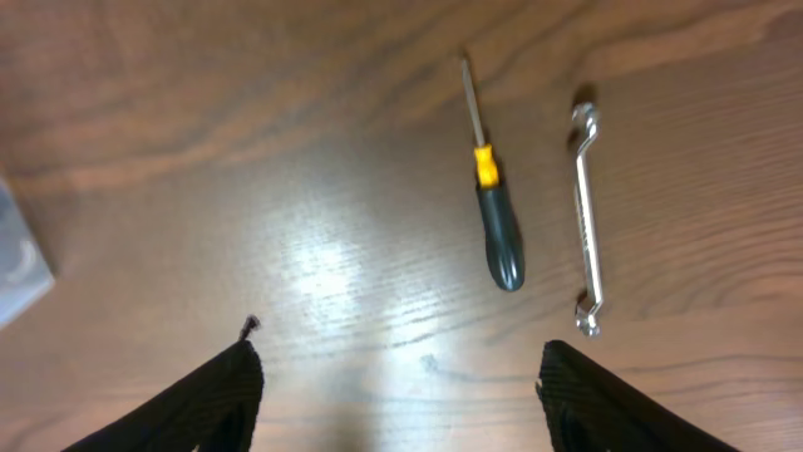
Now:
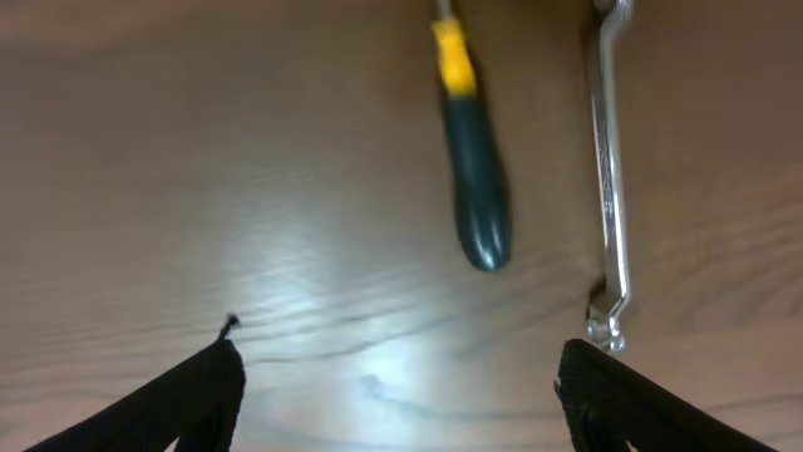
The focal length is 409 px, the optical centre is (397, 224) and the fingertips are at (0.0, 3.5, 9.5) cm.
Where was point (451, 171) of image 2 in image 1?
[483, 228]
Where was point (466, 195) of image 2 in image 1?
[495, 247]
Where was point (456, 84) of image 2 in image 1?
[486, 181]
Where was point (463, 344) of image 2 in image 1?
[493, 333]
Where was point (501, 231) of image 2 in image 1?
[517, 267]
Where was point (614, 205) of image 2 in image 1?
[590, 248]
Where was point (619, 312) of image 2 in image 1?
[595, 311]
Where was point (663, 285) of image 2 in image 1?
[626, 292]
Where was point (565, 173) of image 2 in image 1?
[558, 227]
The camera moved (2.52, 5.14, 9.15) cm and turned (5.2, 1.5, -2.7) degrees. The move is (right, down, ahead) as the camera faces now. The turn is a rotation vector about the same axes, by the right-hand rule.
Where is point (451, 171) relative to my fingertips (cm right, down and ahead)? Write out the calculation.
Same point in image 1: (483, 228)
Lens distortion: small
Corrected for the turn = (483, 228) rotated by (-5.2, -1.5, 2.7) degrees = (471, 269)
Disparity in y = 269 - 171 = 98 px
Pixels from centre = 269 - 224 = 45 px
Depth = (focal length * move down - pixels from centre * move ahead) / disparity = (409 * 5.14 - 45 * 9.15) / 98 = (2102.26 - 411.75) / 98 = 1690.51 / 98 = 17.3 cm
Right of the camera = (x - centre x) * depth / focal length = (451 - 397) * 17.3 / 409 = 2.3 cm
Down from the camera = (y - centre y) * depth / focal length = (171 - 224) * 17.3 / 409 = -2.2 cm
From the fingertips = (right, down, depth) - fingertips = (2.3, -2.2, 17.3) - (0.0, 3.5, 9.5) = (2.3, -5.7, 7.8) cm
Would closing now pinch that exact spot? no
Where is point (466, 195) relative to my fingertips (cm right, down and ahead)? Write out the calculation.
Same point in image 1: (495, 247)
Lens distortion: small
Corrected for the turn = (495, 247) rotated by (-5.2, -1.5, 2.7) degrees = (483, 289)
Disparity in y = 289 - 195 = 94 px
Pixels from centre = 289 - 224 = 65 px
Depth = (focal length * move down - pixels from centre * move ahead) / disparity = (409 * 5.14 - 65 * 9.15) / 94 = (2102.26 - 594.75) / 94 = 1507.51 / 94 = 16.0 cm
Right of the camera = (x - centre x) * depth / focal length = (466 - 397) * 16.0 / 409 = 2.7 cm
Down from the camera = (y - centre y) * depth / focal length = (195 - 224) * 16.0 / 409 = -1.1 cm
From the fingertips = (right, down, depth) - fingertips = (2.7, -1.1, 16.0) - (0.0, 3.5, 9.5) = (2.7, -4.6, 6.5) cm
Would closing now pinch that exact spot? no
